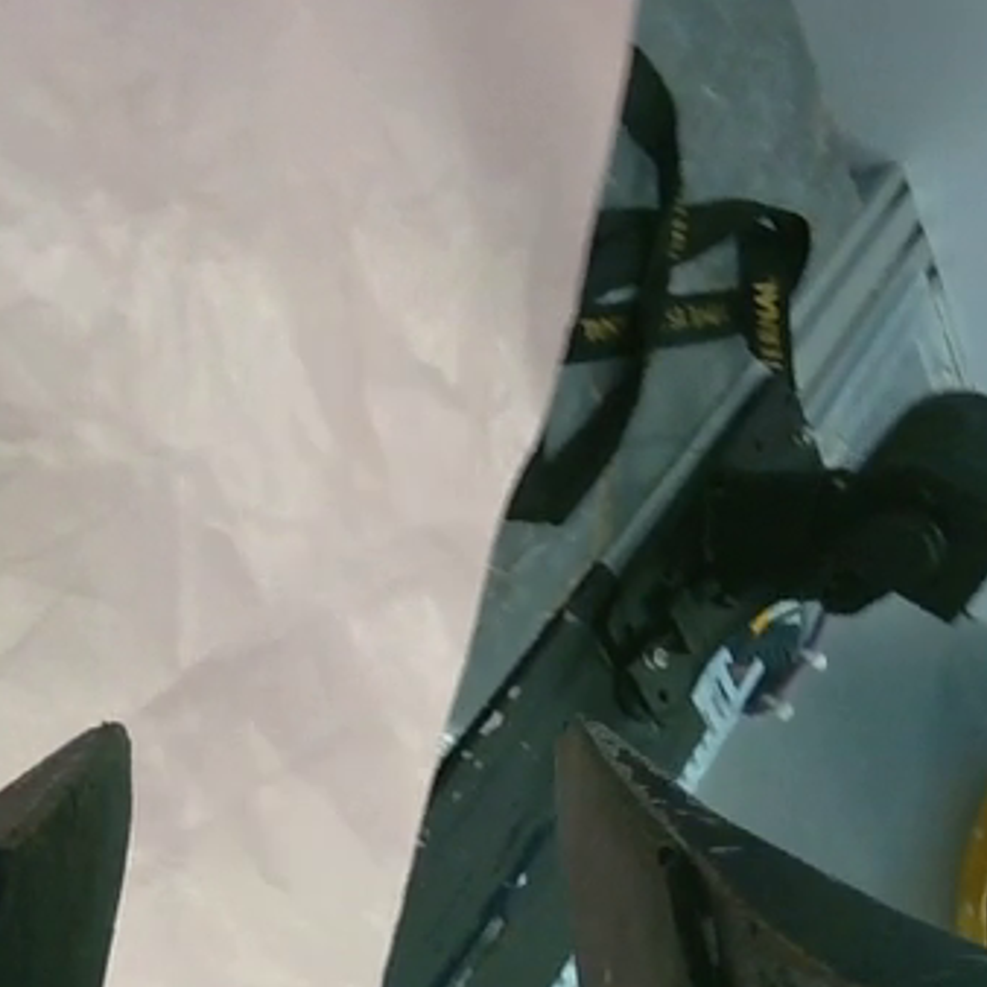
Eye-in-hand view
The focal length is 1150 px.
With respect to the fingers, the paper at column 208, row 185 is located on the left.
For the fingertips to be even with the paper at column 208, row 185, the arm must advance 25.4 cm.
